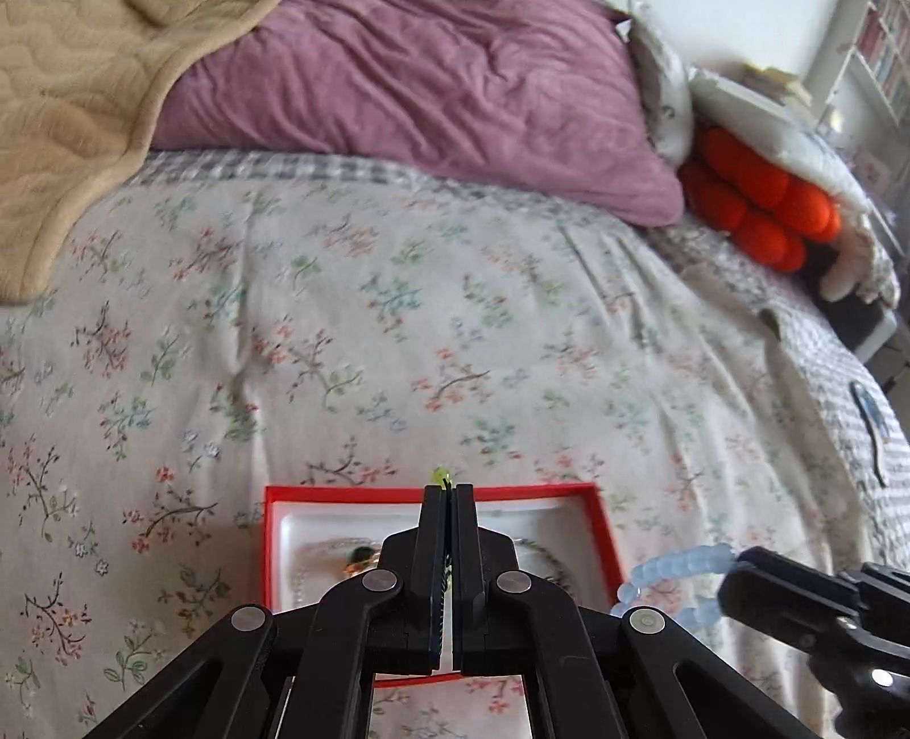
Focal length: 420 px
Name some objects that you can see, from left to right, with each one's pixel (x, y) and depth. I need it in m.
- red and white box: [305, 528], 0.185 m
- purple pillow: [543, 95], 0.488 m
- white pillow: [662, 75], 0.547 m

